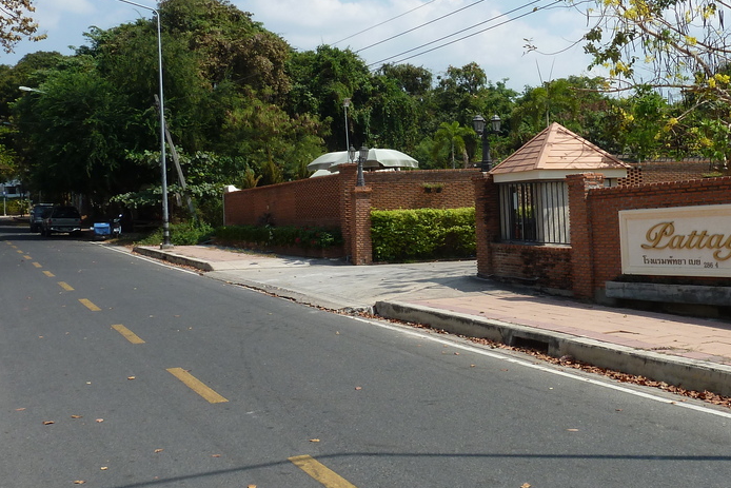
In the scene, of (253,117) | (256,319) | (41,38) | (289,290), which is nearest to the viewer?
(256,319)

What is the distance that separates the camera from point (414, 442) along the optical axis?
249 inches

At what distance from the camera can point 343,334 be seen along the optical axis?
11780 millimetres

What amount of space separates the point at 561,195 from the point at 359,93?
4324 centimetres

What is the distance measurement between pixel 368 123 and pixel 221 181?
18.5m

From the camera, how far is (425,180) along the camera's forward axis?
24177 millimetres

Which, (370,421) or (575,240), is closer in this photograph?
(370,421)

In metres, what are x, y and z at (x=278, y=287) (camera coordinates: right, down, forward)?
(-1.76, 0.88, 18.22)

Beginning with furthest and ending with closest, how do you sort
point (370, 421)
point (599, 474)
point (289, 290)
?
point (289, 290)
point (370, 421)
point (599, 474)

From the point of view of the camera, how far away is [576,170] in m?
15.6

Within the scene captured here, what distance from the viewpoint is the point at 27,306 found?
1586cm

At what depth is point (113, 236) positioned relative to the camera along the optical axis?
45.3 m

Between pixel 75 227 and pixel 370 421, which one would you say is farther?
pixel 75 227

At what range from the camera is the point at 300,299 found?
16427mm

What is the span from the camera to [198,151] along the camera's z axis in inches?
1635

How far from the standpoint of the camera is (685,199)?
12.1 meters

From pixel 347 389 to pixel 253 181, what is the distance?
29.1 m

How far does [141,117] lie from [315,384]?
115 ft

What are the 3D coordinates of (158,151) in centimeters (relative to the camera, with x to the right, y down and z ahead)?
(-937, -425, 4067)

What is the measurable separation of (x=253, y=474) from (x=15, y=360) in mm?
5732

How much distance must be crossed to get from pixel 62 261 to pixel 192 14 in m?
28.3

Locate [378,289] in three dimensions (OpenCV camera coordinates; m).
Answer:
(0.26, 0.86, 16.77)

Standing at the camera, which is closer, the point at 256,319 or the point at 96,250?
the point at 256,319
